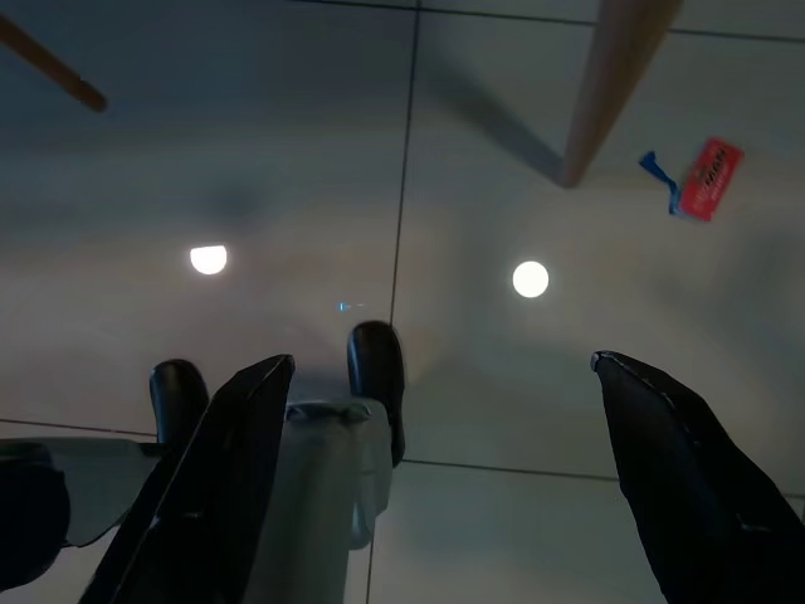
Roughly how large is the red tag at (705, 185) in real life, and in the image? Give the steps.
True size ~ 9.7 cm
Endpoints: (690, 215), (727, 143)
Size in the image = sqrt((727 - 690)**2 + (215 - 143)**2) = 81 px
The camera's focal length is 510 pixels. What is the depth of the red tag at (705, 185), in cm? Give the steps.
Depth = focal length * true size / size in the image = 510 * 9.7 / 81 = 61.1 cm
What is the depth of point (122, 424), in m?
0.70
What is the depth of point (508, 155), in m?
0.64
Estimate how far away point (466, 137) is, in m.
0.65
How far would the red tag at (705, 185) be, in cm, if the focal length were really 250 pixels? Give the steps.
Depth = focal length * true size / size in the image = 250 * 9.7 / 81 = 29.9 cm
